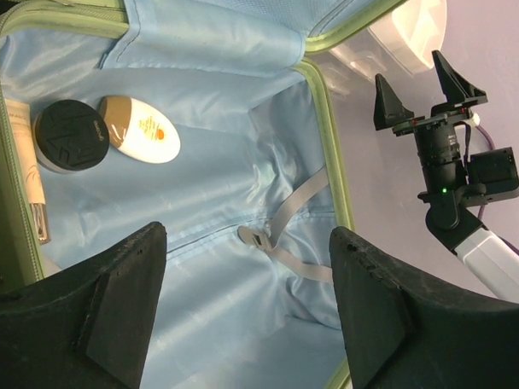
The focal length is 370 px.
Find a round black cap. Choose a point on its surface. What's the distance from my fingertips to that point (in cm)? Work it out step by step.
Where the fingertips would meet: pixel (246, 231), depth ≈ 14.9 cm
Round black cap: pixel (70, 128), depth ≈ 32.0 cm
Forward = object depth - fingertip depth = 32.0 - 14.9 = 17.1 cm
Right of the fingertips ≈ -15.6 cm
Down from the fingertips ≈ -6.9 cm
Distance = √(forward² + right² + down²) = √(17.1² + (-15.6)² + (-6.9)²) = 24.2 cm
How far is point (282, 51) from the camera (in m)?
0.426
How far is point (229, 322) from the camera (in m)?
0.461
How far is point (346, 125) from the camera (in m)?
0.758
